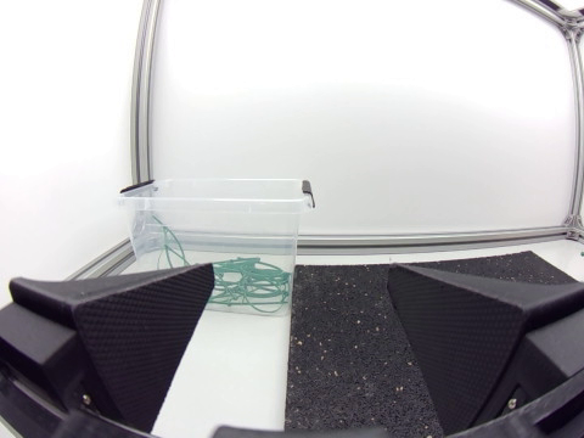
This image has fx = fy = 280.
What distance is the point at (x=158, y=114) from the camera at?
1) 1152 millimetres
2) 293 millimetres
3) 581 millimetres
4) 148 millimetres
3) 581 millimetres
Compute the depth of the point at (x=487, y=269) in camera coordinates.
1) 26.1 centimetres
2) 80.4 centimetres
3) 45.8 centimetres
3) 45.8 centimetres
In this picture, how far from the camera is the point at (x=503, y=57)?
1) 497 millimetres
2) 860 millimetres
1) 497 millimetres
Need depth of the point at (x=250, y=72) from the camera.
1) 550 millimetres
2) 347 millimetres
1) 550 millimetres
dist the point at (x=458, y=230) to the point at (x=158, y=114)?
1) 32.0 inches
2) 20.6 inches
1) 32.0 inches
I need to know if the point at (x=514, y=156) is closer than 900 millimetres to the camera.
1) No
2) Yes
2) Yes
